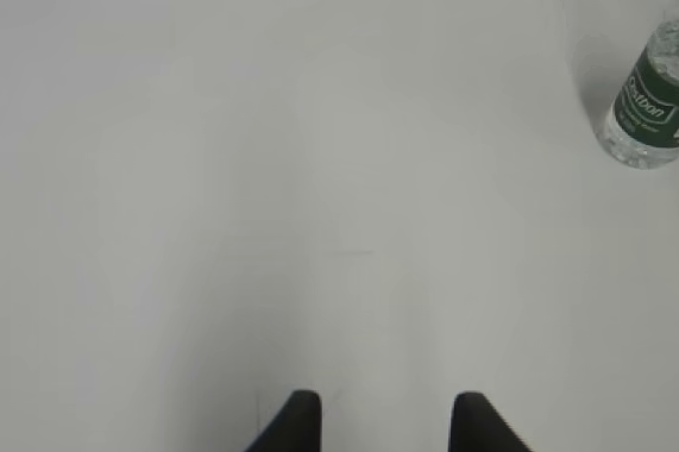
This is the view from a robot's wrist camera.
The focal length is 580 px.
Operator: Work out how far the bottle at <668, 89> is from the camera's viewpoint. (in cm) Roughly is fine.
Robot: About 35 centimetres
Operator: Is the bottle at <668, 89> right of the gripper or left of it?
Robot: Right
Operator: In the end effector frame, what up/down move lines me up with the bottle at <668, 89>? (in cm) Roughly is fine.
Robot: 5 centimetres up
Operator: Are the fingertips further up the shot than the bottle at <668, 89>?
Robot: No
